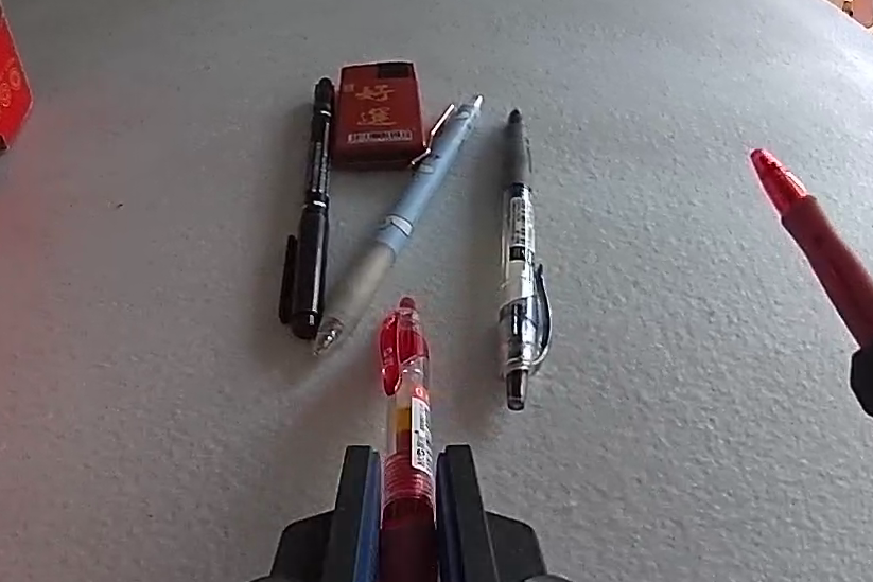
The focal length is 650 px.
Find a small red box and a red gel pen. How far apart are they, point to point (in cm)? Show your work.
Small red box: at (378, 112), depth: about 24.9 cm
Red gel pen: at (411, 408), depth: about 13.3 cm
Offset across the image: about 9.8 cm
Depth offset = 24.9 - 13.3 = 11.6 cm
Total distance = sqrt(offset across the image^2 + depth offset^2) = sqrt(9.8^2 + 11.6^2) = 15.2 cm
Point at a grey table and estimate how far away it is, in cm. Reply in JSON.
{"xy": [632, 25], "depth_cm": 33.1}
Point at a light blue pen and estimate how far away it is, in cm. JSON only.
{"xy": [404, 223], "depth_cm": 21.1}
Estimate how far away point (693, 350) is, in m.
0.185
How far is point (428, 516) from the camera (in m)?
0.110
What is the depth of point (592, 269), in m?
0.208
